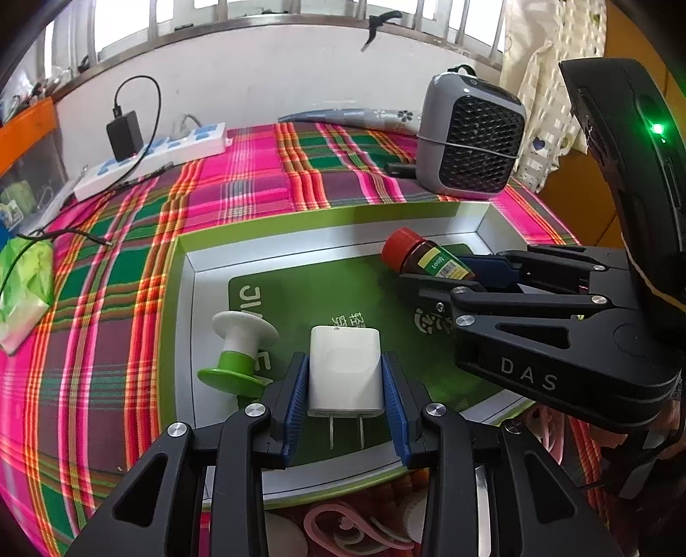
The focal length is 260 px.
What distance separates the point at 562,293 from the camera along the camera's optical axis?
105 mm

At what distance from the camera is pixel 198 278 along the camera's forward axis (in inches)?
6.22

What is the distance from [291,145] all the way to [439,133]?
19.8cm

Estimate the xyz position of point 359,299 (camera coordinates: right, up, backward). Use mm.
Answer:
(11, -5, -159)

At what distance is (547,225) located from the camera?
0.843ft

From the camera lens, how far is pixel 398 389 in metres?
0.09

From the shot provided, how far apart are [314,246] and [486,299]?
11.7 centimetres

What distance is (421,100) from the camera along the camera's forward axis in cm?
50.3

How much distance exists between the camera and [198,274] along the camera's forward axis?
0.16 meters

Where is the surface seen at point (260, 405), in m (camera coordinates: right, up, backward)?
(-0.027, -0.037, -0.077)

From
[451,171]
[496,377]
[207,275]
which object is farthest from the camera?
[451,171]

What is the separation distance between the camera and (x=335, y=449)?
4.19 inches

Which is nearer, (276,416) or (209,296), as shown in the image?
(276,416)

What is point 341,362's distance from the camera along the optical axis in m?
0.11

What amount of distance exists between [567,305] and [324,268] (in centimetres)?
13.9

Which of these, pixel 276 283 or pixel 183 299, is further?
pixel 276 283

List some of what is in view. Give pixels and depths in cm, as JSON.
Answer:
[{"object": "white plug adapter", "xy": [345, 369], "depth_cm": 10.9}, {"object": "green-and-white spool", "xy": [238, 347], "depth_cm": 10.8}, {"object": "open green box", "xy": [480, 214], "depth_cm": 19.8}]

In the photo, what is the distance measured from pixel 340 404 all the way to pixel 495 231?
0.19m
